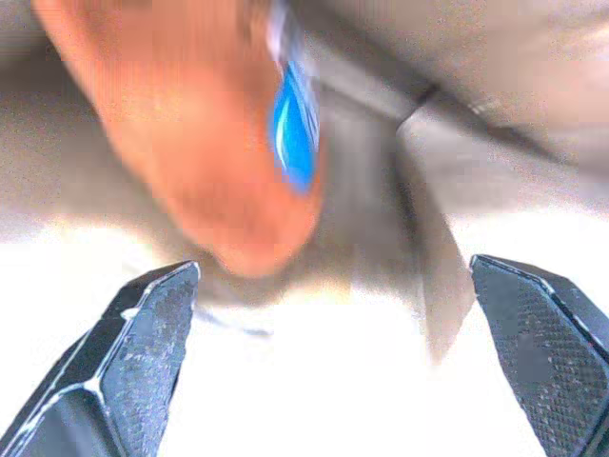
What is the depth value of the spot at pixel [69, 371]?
2.4 inches.
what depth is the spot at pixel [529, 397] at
3.2 inches.
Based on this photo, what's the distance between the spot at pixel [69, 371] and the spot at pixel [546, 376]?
3.5 inches.
